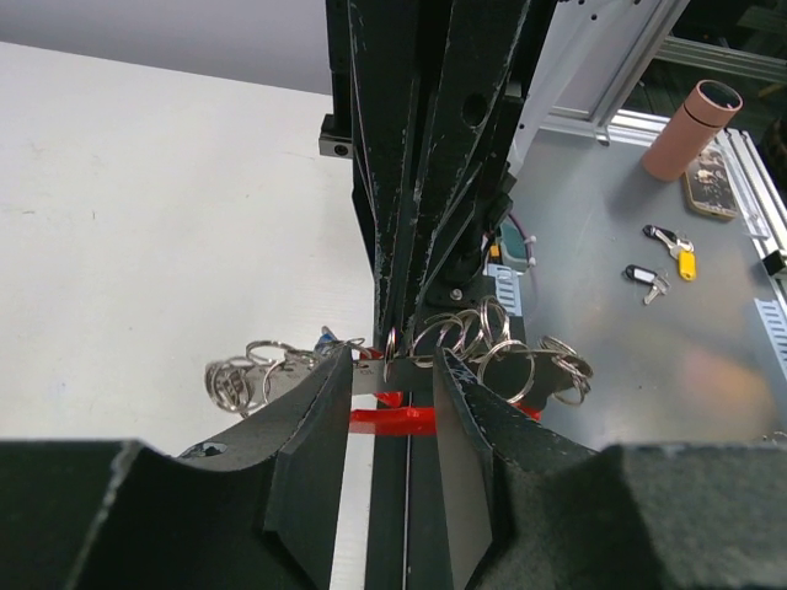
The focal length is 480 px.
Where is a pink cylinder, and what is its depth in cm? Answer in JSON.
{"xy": [711, 105], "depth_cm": 63.6}
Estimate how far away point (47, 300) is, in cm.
48.7
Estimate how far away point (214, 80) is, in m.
0.697
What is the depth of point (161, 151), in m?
0.612
